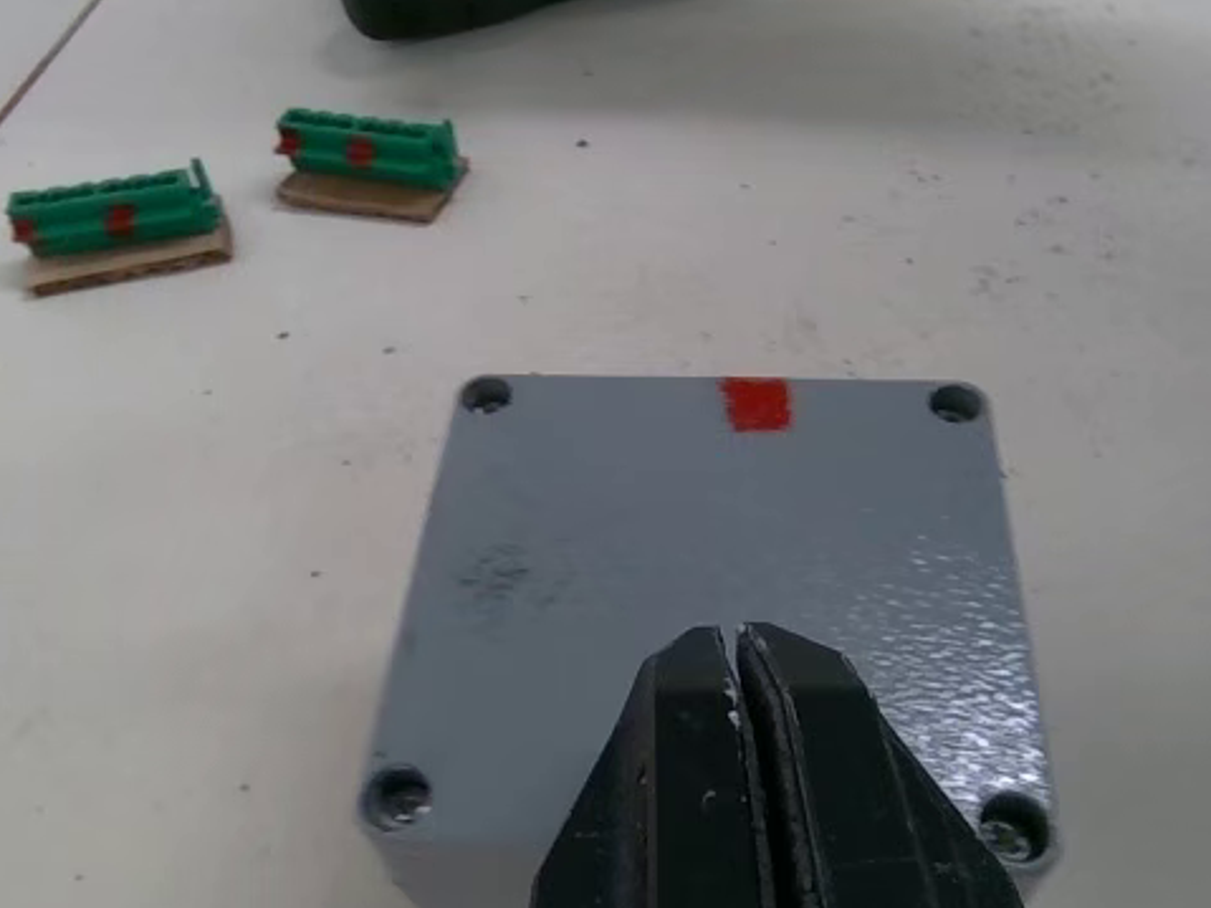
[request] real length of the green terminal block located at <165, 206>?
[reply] about 46mm
